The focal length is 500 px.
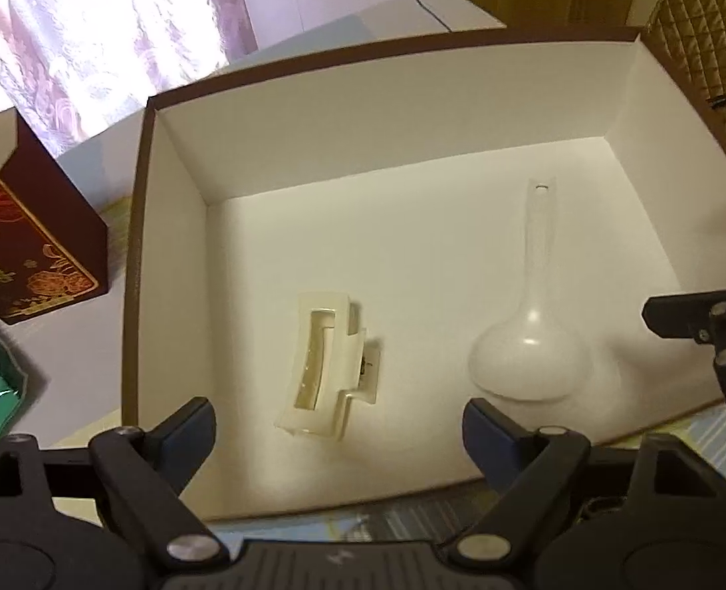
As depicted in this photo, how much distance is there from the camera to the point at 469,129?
1.130 ft

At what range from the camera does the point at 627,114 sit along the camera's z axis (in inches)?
12.85

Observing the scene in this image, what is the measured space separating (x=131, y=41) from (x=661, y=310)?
1381 millimetres

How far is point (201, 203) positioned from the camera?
352 mm

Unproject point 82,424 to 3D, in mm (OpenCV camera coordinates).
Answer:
(-193, 91, 296)

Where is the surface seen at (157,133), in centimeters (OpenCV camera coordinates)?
(-12.5, -9.9, 27.4)

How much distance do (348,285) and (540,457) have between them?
250mm

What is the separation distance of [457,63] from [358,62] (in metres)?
0.064

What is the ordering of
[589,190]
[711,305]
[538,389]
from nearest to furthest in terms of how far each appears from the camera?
1. [711,305]
2. [538,389]
3. [589,190]

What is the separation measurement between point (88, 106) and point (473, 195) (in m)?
1.300

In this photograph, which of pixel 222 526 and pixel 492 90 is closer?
pixel 222 526

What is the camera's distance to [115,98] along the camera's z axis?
1229mm

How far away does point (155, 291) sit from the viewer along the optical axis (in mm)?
237

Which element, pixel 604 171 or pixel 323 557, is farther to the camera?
pixel 604 171

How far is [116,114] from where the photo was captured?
4.182ft

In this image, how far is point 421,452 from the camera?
277 millimetres

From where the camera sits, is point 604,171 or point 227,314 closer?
point 227,314

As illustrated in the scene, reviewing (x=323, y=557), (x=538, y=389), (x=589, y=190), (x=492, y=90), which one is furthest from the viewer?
(x=589, y=190)

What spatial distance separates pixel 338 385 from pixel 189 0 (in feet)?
4.113

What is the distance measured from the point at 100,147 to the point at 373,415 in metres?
0.359

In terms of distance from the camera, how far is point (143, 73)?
3.990ft

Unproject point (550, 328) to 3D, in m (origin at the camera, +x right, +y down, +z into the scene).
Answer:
(0.115, 0.021, 0.290)

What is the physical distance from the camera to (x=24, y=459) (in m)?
0.074
